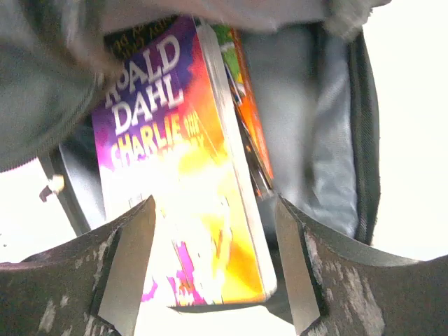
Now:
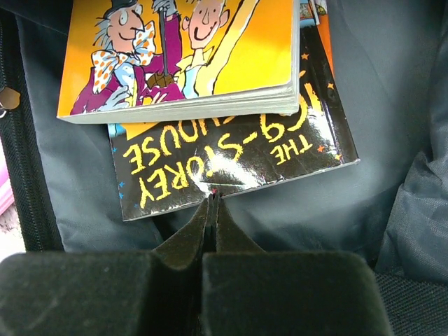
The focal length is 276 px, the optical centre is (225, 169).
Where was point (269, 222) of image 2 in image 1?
hidden
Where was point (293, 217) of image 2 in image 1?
hidden
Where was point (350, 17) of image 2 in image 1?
[265, 90]
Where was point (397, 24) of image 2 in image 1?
[296, 91]
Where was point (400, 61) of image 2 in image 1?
[302, 115]
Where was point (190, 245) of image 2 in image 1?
on the gripper
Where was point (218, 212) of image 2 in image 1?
on the gripper
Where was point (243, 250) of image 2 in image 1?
on the gripper
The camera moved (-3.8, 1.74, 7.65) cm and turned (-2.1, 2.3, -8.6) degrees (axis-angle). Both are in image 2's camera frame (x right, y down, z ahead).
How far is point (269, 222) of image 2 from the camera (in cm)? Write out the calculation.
Same point in image 1: hidden, so can't triangulate
Estimated depth ~ 16.9 cm
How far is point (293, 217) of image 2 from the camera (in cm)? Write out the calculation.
Same point in image 1: hidden, so can't triangulate
Estimated depth ~ 16.5 cm
